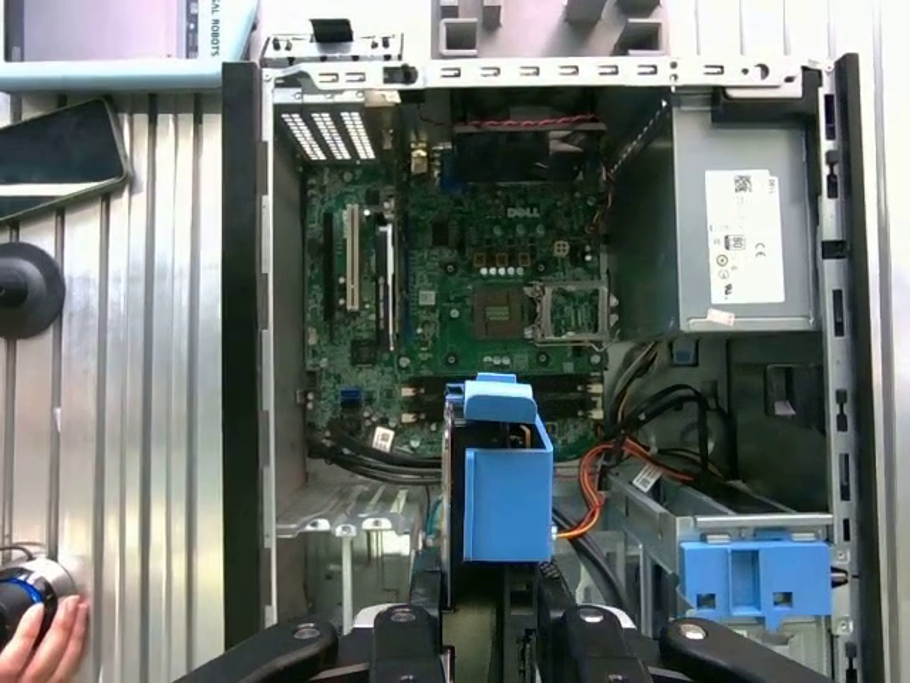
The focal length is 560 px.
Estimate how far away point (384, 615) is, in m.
0.111
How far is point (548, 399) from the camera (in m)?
0.459
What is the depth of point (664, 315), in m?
0.348
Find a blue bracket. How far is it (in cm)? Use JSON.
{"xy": [772, 582], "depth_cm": 30.6}
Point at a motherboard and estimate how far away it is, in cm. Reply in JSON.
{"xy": [444, 281], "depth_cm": 46.6}
